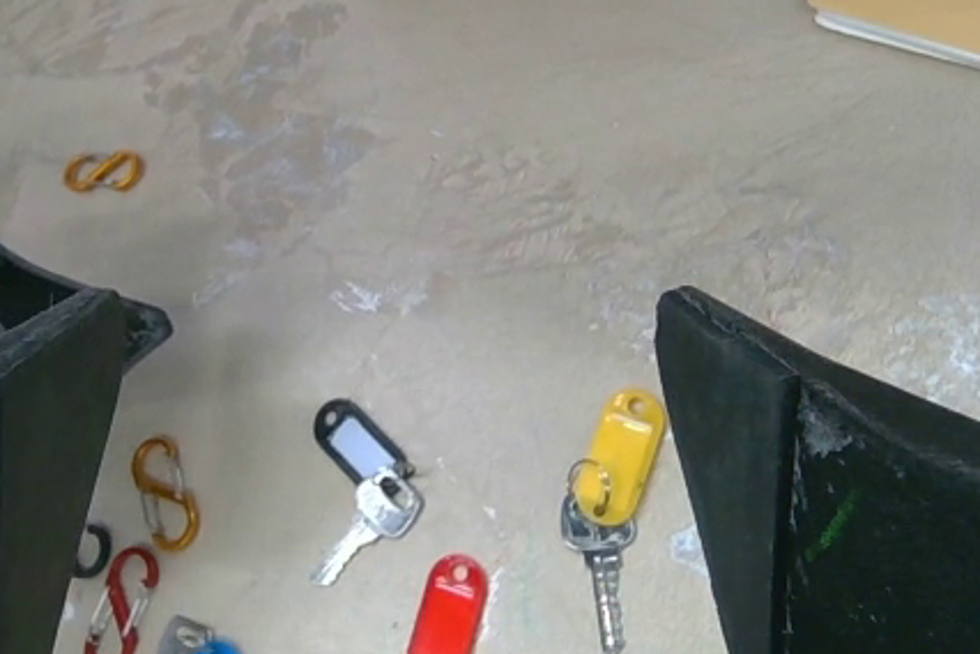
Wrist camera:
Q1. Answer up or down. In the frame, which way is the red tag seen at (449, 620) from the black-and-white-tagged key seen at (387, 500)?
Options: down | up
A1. down

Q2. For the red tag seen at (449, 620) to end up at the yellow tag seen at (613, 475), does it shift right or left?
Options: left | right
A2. right

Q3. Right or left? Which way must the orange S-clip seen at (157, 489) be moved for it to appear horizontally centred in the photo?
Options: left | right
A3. right

